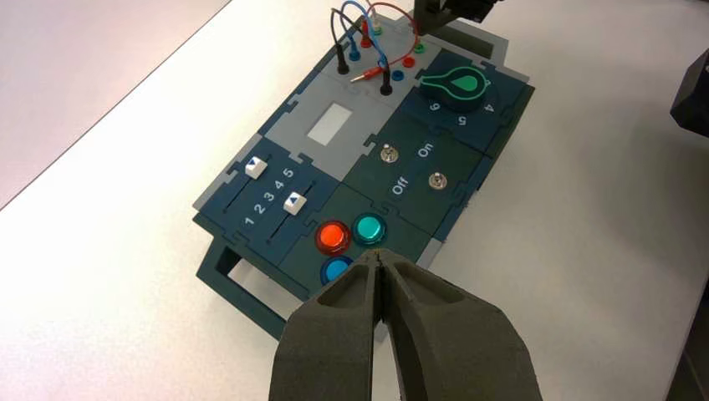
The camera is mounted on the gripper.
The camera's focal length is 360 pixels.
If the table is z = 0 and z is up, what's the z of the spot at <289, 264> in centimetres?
8.7
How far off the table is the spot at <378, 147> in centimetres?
8.7
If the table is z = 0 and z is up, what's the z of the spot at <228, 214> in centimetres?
8.7
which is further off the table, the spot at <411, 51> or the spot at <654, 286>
spot at <411, 51>
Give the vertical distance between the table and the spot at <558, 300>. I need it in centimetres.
0.0
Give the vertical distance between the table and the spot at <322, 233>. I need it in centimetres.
9.5
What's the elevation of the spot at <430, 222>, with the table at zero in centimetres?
8.6
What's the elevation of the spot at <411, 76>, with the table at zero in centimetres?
8.6
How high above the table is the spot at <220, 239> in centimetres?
8.6
